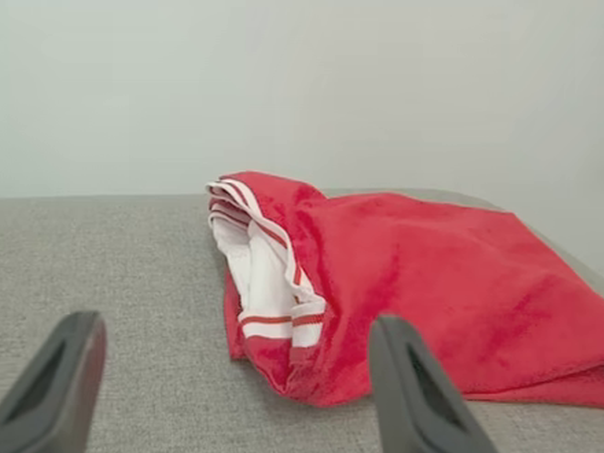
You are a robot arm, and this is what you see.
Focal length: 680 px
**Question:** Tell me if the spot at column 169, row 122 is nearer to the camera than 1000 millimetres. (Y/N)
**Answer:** Y

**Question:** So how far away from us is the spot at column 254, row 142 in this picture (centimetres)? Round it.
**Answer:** Depth: 70 centimetres.

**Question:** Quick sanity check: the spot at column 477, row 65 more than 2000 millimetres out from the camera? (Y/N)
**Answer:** N

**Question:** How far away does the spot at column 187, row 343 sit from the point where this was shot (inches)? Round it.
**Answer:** That's 12 inches.

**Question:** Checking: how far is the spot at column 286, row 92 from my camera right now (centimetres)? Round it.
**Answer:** It's 69 centimetres away.

